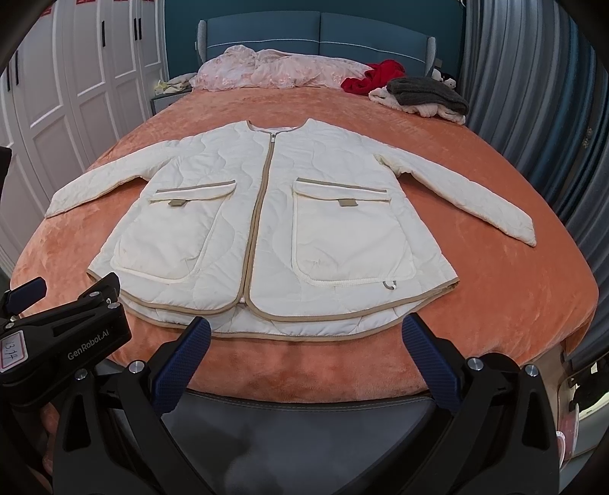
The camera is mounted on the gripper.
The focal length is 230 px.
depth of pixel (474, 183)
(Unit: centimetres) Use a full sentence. From where the picture was taken, pixel (474, 183) is about 45.3 centimeters away.
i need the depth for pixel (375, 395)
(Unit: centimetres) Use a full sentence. The camera depth at pixel (375, 395) is 20.1 centimeters.
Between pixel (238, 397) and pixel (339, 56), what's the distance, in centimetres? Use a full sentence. The distance of pixel (238, 397) from pixel (339, 56) is about 196.3 centimeters.
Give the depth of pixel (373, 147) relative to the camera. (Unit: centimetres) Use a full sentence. Pixel (373, 147) appears at a camera distance of 47.4 centimeters.
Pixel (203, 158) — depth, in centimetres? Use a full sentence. The photo places pixel (203, 158) at a depth of 44.1 centimeters.
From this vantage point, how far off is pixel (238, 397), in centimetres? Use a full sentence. The camera is separated from pixel (238, 397) by 20.0 centimeters.
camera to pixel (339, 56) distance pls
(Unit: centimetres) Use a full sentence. The camera sees pixel (339, 56) at a depth of 130.8 centimeters.
